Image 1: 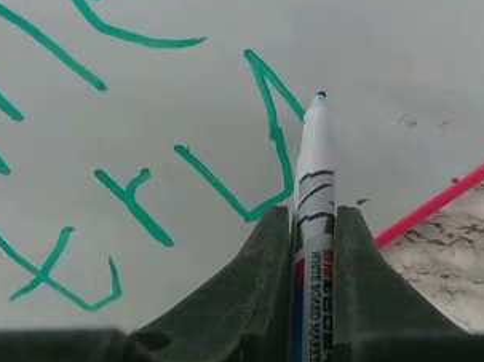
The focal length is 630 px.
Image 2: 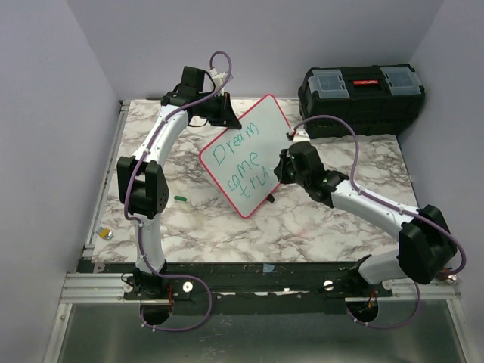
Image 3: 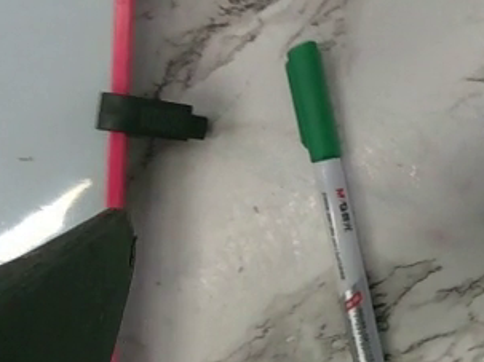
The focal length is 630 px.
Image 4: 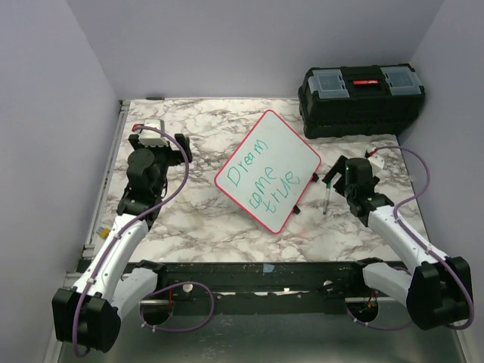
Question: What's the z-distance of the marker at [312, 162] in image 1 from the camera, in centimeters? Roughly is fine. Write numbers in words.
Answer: sixteen centimetres

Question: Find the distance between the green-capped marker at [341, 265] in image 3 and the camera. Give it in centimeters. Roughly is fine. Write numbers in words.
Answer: twenty-two centimetres

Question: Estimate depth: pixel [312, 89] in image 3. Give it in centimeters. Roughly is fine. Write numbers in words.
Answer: twenty-two centimetres

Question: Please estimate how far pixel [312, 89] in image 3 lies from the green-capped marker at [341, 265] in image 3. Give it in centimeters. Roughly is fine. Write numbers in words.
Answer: six centimetres

